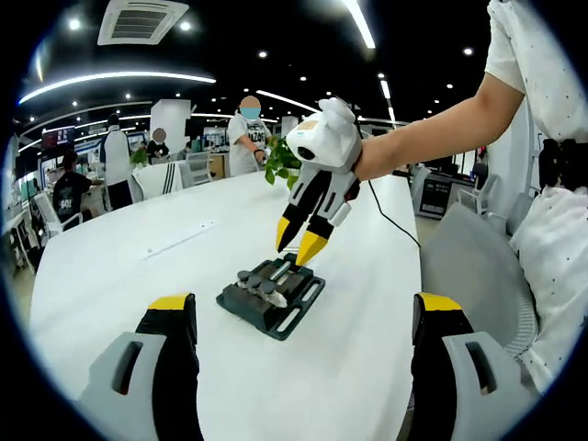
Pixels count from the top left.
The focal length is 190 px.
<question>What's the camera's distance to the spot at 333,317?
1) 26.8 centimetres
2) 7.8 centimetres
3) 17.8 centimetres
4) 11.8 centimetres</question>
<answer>1) 26.8 centimetres</answer>
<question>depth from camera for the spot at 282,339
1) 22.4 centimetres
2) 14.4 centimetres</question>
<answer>1) 22.4 centimetres</answer>
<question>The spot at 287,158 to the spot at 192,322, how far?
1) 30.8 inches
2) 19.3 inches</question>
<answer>1) 30.8 inches</answer>
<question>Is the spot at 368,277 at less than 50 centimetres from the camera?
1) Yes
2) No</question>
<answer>1) Yes</answer>
